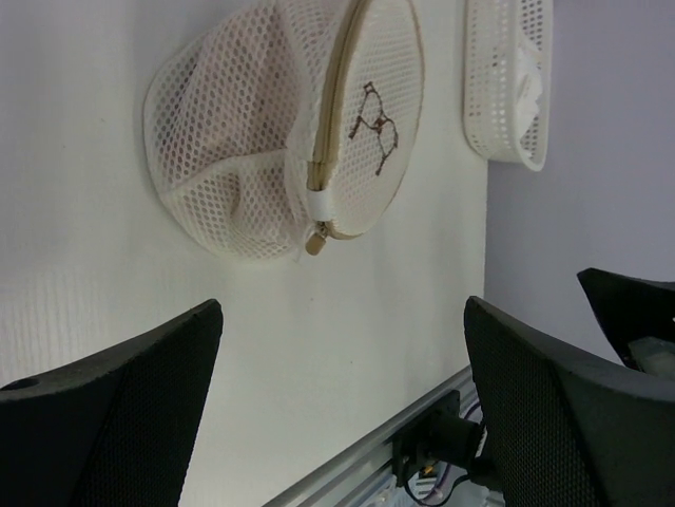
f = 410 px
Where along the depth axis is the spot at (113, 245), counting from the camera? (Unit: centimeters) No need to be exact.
That's 24 centimeters.
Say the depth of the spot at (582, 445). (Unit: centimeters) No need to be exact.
The camera is 7 centimeters from the spot at (582, 445).
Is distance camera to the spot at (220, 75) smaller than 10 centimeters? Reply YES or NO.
NO
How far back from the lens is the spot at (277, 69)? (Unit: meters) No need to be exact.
It's roughly 0.23 meters from the lens.
